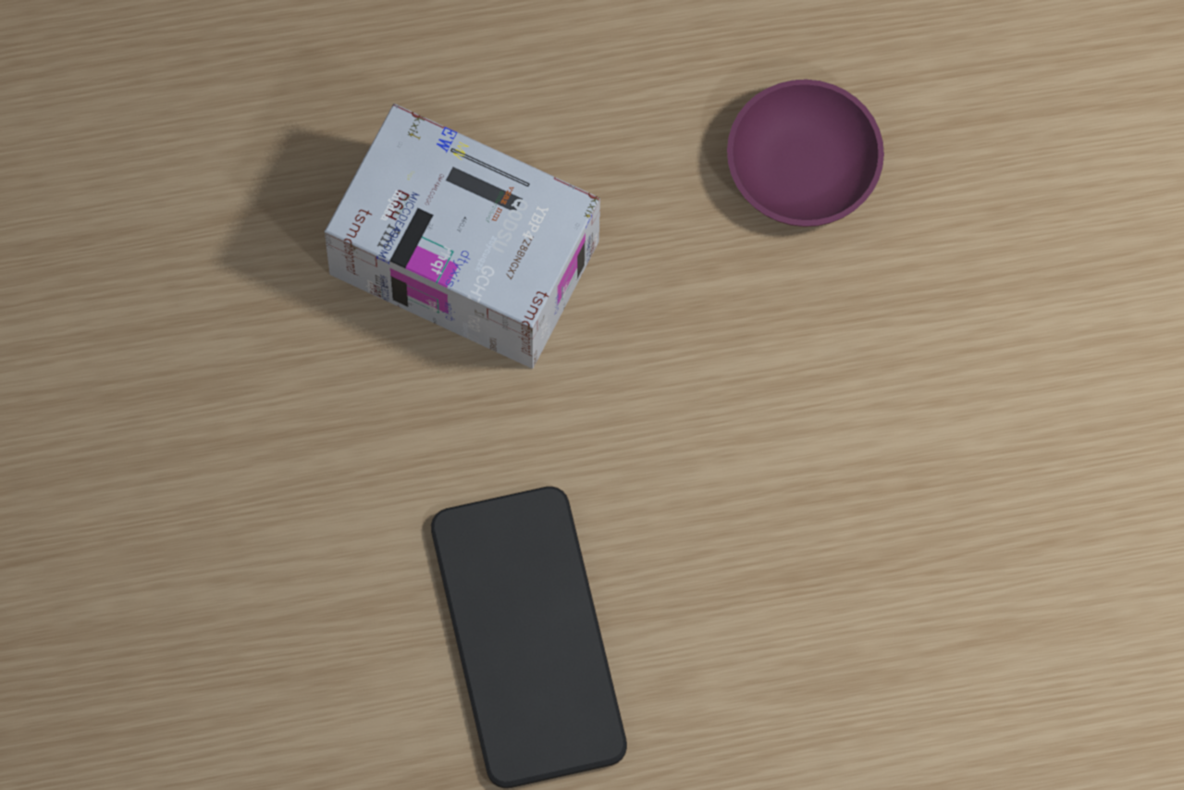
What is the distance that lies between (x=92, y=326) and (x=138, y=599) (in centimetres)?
15.0

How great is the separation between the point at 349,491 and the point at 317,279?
11.7 centimetres

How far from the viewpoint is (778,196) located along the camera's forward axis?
2.556 metres

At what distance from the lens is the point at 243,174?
256.2cm

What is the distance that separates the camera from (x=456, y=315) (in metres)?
2.508

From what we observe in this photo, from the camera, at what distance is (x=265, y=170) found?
2563 millimetres

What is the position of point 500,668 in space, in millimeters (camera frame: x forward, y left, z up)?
(2470, 46, -138)

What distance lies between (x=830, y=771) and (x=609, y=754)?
11.2cm

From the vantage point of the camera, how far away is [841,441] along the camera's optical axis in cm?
251.8

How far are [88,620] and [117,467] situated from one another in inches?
3.24

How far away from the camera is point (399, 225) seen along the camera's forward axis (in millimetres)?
2483

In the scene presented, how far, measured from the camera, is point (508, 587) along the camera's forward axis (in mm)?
2483

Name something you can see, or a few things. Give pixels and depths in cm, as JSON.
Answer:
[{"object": "bowl", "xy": [805, 153], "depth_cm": 256.5}]

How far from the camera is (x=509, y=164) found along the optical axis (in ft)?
8.184

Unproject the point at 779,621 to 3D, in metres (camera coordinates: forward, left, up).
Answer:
(2.488, -0.095, -0.115)
